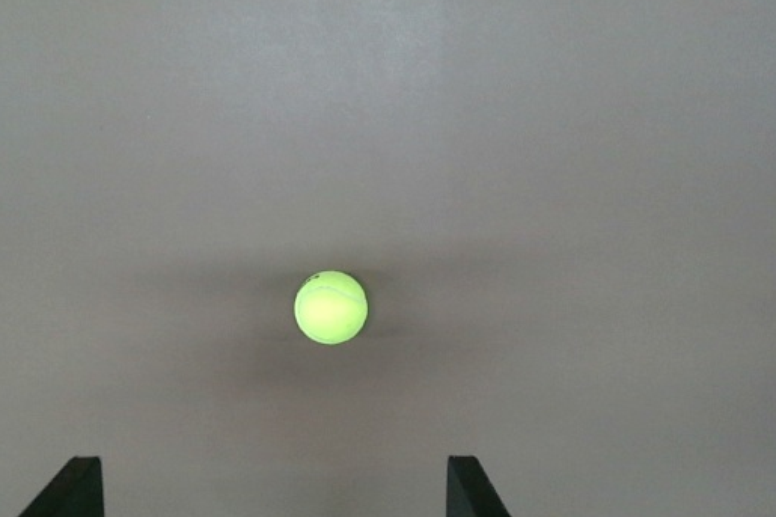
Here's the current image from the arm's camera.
In image terms, is the ball left of the end effector?
nope
How far forward along the gripper's axis does the ball sit relative to the gripper's fingertips? (Unit: cm) Round it.
34
